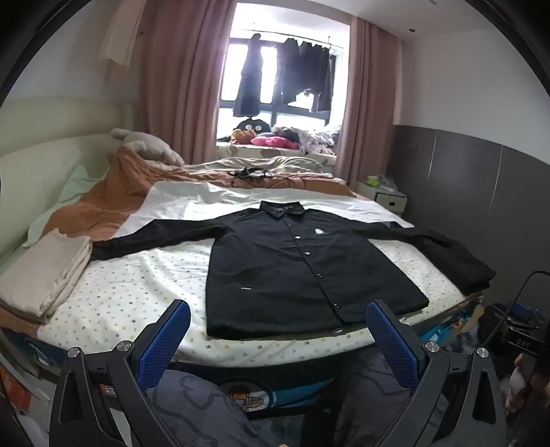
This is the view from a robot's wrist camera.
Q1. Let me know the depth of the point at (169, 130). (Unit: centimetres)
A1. approximately 148.3 centimetres

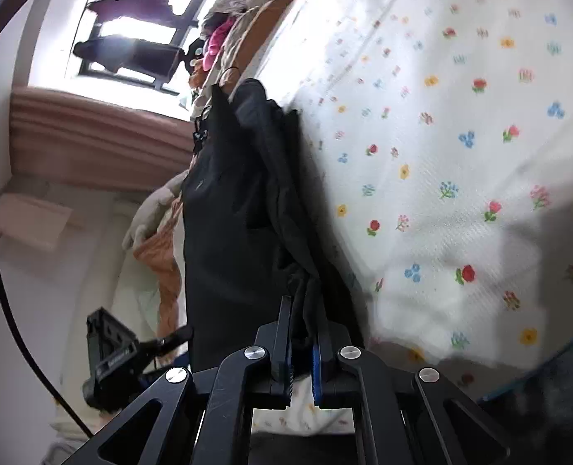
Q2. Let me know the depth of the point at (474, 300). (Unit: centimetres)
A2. approximately 6.5 centimetres

